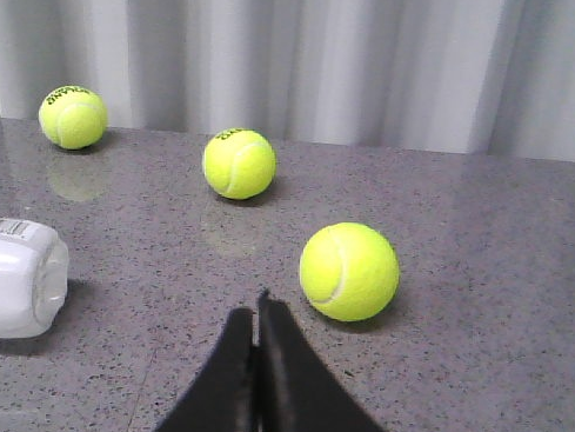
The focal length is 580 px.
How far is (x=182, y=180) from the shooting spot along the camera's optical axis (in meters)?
0.571

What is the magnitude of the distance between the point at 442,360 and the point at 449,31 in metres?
0.391

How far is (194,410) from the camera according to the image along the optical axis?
0.256ft

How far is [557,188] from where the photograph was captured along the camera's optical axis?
61.9cm

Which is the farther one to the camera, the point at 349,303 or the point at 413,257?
the point at 413,257

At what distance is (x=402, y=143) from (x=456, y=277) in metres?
0.280

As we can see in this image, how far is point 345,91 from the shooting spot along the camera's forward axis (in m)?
0.655

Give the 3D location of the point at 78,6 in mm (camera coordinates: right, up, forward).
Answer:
(-235, 235, 632)

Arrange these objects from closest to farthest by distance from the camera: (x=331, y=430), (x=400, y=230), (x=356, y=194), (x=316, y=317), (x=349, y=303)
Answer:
1. (x=331, y=430)
2. (x=349, y=303)
3. (x=316, y=317)
4. (x=400, y=230)
5. (x=356, y=194)

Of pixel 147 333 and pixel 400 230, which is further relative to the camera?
pixel 400 230

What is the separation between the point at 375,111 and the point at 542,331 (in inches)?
13.51

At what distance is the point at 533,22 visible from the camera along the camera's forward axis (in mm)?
641

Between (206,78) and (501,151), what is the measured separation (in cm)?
36.3

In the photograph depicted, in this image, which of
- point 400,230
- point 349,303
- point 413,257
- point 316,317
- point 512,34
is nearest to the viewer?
point 349,303

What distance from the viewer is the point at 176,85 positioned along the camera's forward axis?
68.2cm

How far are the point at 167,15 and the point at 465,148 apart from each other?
371mm

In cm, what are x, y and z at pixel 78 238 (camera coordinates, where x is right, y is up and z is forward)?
(-17.2, -1.8, 46.7)

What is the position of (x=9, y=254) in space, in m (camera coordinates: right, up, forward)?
(-0.161, -0.023, 0.329)

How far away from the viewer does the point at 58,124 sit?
1.881ft

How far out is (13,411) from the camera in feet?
1.040

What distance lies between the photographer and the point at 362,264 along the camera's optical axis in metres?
0.374

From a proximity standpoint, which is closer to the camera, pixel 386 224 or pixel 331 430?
pixel 331 430

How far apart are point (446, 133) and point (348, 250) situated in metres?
0.359
